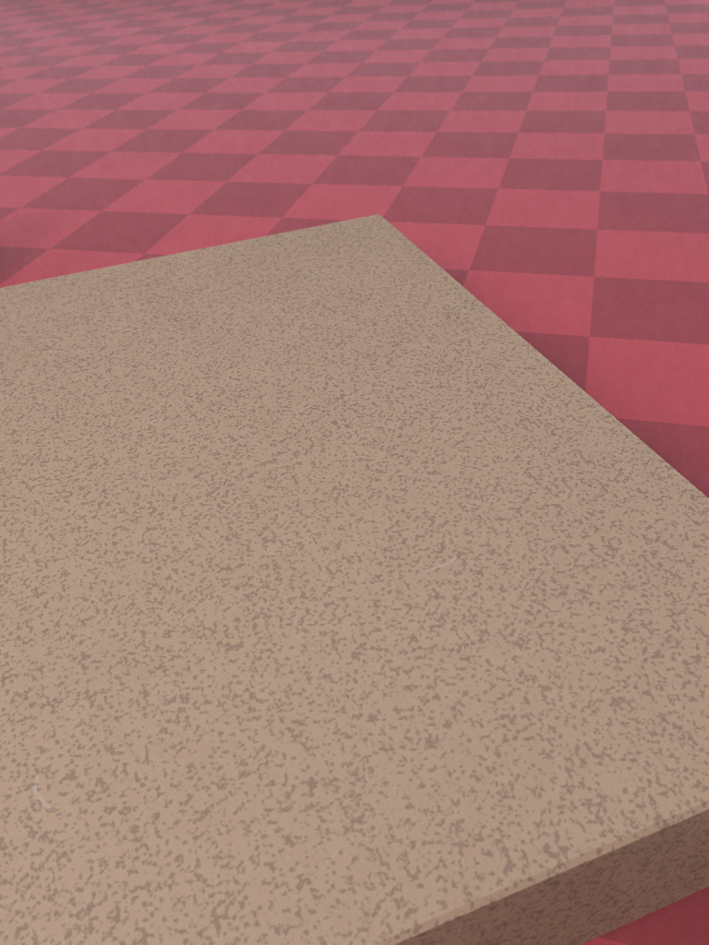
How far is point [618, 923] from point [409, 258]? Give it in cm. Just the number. 20.8
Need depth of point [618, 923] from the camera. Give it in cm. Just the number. 13.0
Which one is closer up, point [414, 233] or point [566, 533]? point [566, 533]
